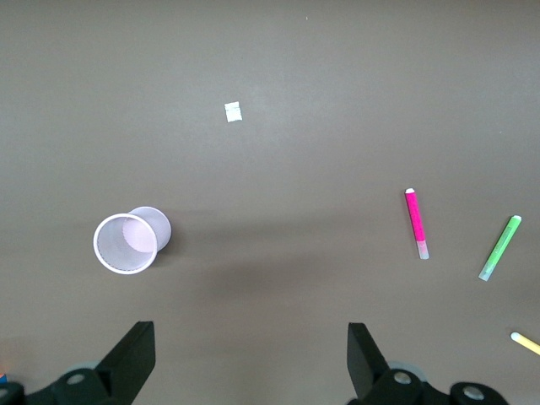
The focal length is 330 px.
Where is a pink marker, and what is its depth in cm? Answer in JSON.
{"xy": [409, 193], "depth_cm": 56.8}
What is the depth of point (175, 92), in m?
0.529
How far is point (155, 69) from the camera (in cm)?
52.2
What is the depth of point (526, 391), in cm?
64.6
